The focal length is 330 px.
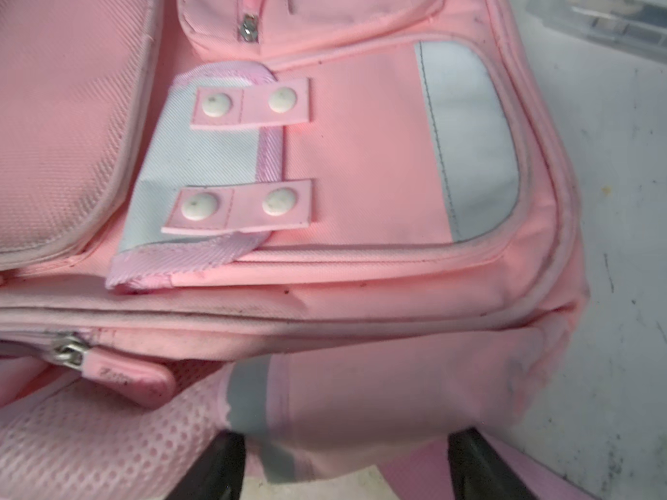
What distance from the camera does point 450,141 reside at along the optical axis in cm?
13.4

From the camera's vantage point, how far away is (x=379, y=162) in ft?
0.442

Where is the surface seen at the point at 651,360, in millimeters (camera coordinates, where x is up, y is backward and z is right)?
(-47, -146, 145)

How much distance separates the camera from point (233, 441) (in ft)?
0.280

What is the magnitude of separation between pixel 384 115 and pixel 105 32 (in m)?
0.150

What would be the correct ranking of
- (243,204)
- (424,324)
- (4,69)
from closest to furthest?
(424,324)
(243,204)
(4,69)

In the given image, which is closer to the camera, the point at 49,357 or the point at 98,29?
the point at 49,357

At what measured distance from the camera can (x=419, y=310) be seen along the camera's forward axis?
0.112 metres

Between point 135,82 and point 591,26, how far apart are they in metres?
0.264

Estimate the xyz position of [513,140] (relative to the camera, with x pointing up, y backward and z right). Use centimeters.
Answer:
(4.2, -13.2, 7.4)

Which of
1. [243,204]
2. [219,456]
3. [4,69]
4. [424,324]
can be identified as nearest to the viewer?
[219,456]

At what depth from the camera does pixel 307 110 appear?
15.1 cm

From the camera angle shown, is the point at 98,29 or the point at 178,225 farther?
the point at 98,29

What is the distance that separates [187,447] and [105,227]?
0.302 feet

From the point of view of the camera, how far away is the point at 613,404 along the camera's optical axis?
0.471 ft

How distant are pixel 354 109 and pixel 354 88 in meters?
0.013

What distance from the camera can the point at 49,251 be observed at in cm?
12.5

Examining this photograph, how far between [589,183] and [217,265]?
0.194 metres

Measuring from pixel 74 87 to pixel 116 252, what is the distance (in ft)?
0.299

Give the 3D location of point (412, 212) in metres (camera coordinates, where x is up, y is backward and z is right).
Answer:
(0.013, -0.122, 0.030)

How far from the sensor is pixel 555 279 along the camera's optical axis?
0.115m

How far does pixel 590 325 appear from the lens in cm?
15.5
